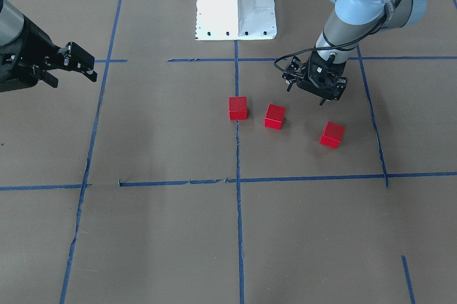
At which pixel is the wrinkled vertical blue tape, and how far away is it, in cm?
(363, 74), 99.5 cm
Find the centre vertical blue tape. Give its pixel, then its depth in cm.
(240, 239), 77.6 cm
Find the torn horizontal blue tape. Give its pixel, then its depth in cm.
(154, 183), 82.0 cm
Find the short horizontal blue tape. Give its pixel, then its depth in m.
(55, 186), 0.809 m
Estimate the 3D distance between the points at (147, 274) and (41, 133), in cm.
49.5
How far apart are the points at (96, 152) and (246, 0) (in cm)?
63.4
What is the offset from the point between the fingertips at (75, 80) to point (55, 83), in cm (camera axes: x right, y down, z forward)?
-4.3, 0.5, 0.0
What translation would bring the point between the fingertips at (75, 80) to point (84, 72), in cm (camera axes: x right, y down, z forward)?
4.7, -0.8, -4.8
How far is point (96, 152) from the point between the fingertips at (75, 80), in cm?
24.3
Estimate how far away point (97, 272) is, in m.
0.730
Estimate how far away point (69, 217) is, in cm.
77.9
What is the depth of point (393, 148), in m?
0.891
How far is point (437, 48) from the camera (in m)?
1.059
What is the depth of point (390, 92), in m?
0.972
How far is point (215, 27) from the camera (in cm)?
102.5
